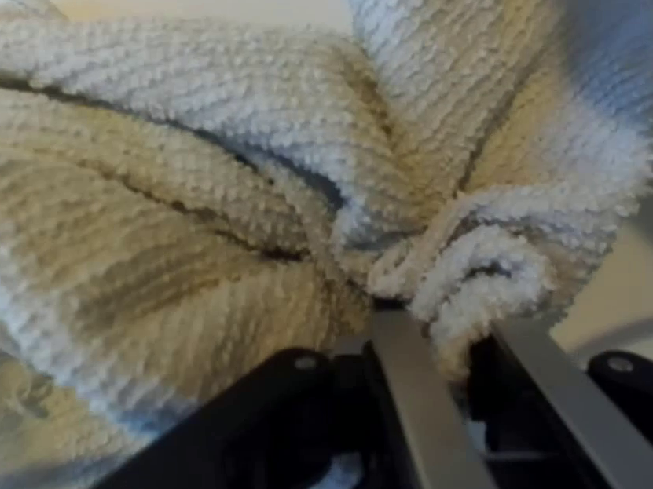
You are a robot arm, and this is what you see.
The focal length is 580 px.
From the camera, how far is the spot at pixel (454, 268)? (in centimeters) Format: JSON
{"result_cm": 13.1}
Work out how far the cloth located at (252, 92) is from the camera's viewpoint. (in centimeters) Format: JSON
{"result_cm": 13.1}
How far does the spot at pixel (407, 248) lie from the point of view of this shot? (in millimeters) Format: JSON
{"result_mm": 138}
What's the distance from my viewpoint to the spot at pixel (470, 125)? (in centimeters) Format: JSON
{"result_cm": 13.9}
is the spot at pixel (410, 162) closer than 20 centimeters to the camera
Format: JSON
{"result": true}
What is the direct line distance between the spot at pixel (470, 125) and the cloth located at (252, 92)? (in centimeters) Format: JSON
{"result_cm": 5.2}
